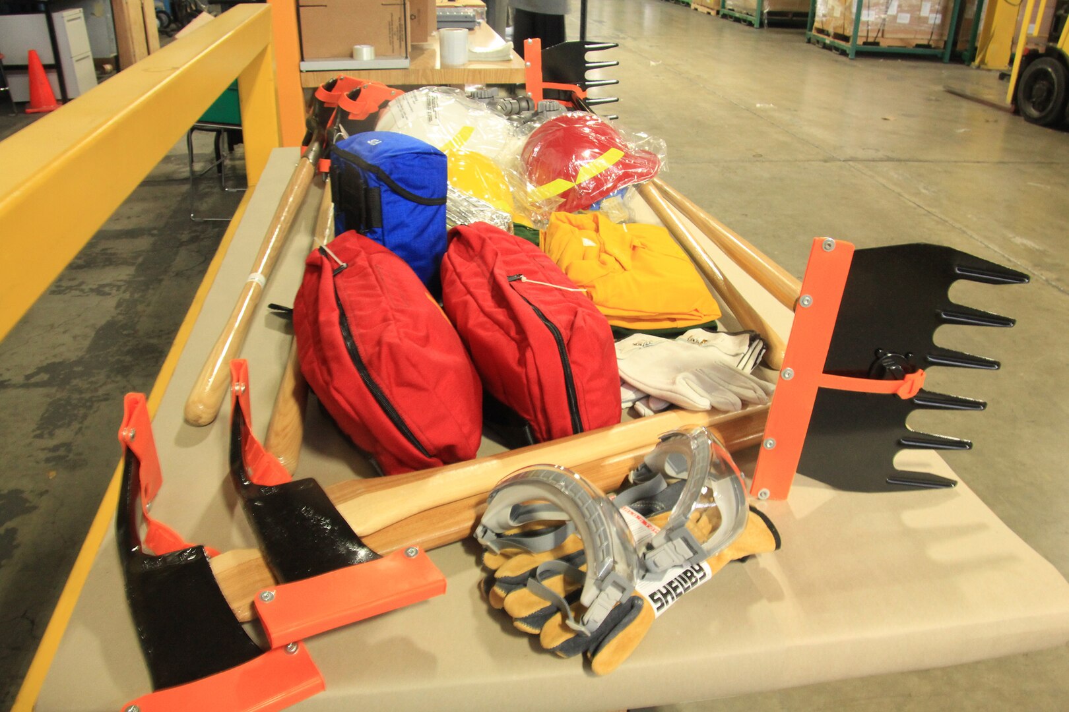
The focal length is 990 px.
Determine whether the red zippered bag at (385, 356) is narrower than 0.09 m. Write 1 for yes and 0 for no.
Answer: 0
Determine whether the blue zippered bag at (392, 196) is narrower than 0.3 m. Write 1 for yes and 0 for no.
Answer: 1
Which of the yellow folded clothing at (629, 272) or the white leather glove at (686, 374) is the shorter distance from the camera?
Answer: white leather glove
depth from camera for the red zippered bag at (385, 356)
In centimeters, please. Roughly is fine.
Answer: 125
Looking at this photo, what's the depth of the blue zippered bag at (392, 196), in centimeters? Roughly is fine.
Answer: 162
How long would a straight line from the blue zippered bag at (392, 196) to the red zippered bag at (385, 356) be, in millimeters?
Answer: 450
